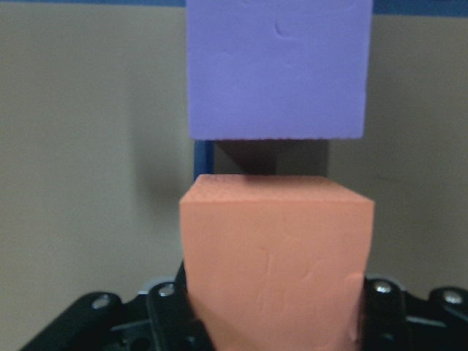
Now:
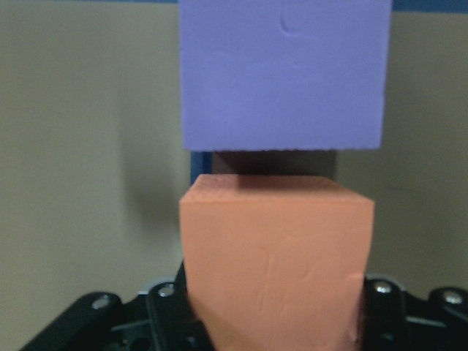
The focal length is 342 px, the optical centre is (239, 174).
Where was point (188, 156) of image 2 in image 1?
[192, 149]
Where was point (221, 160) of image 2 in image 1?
[222, 152]
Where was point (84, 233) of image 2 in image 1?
[97, 218]
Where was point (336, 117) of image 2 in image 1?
[324, 110]
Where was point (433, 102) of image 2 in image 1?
[417, 97]
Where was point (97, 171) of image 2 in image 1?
[109, 161]
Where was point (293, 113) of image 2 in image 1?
[286, 107]
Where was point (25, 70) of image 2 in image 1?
[43, 68]
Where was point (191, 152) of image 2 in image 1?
[196, 144]
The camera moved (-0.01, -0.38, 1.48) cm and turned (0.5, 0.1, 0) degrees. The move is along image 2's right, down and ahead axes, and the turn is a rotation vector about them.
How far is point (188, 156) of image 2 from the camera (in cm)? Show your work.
In image 1: (192, 149)
Lens distortion: small
With the camera's turn undone = (192, 149) rotated by (-0.5, -0.1, 0) degrees = (191, 152)
Parallax in y = 152 - 156 = -4 px, too small to triangulate
Estimated depth ≈ 16.5 cm
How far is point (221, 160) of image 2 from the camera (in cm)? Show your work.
In image 1: (222, 152)
Lens distortion: small
With the camera's turn undone = (222, 152) rotated by (-0.5, -0.1, 0) degrees = (221, 155)
Parallax in y = 155 - 160 = -5 px, too small to triangulate
Estimated depth ≈ 16.5 cm
